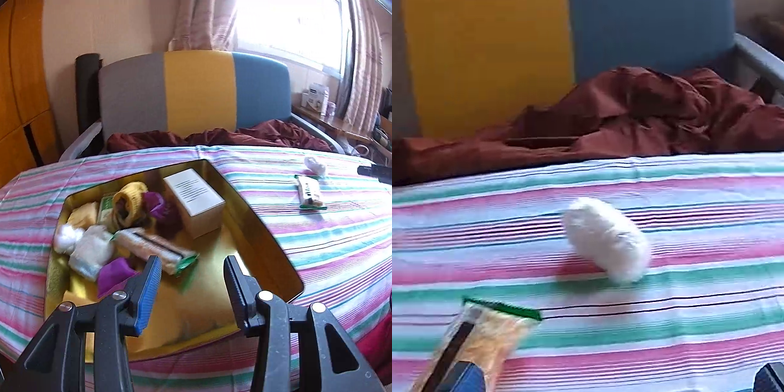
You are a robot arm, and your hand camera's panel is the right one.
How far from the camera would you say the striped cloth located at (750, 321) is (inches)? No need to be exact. ~11 in.
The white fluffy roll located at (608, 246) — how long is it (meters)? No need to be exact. ~0.08 m.
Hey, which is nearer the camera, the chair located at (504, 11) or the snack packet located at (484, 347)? The snack packet.
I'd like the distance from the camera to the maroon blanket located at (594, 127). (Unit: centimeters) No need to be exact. ~53 cm.
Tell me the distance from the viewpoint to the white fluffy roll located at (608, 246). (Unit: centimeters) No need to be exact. ~30 cm.
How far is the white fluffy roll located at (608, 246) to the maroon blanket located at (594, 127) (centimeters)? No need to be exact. ~28 cm.
